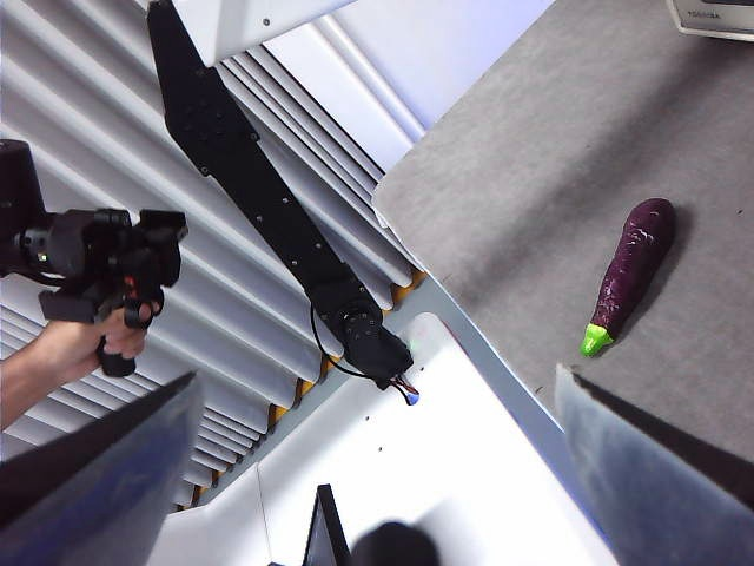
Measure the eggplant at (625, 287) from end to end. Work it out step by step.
Physical size ≈ 16.0 cm
Opposite edges: (598, 351), (663, 198)
Apparent size = √((663 - 598)² + (351 - 198)²) = 166 px
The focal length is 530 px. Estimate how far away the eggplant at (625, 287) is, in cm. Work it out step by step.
Distance = focal length · physical size / apparent size = 530 · 16.0 / 166 = 51.1 cm
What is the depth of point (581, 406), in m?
0.100
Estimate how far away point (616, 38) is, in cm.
73.2
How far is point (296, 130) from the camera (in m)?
1.511
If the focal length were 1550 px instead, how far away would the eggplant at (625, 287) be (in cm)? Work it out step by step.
Distance = focal length · physical size / apparent size = 1550 · 16.0 / 166 = 149.4 cm
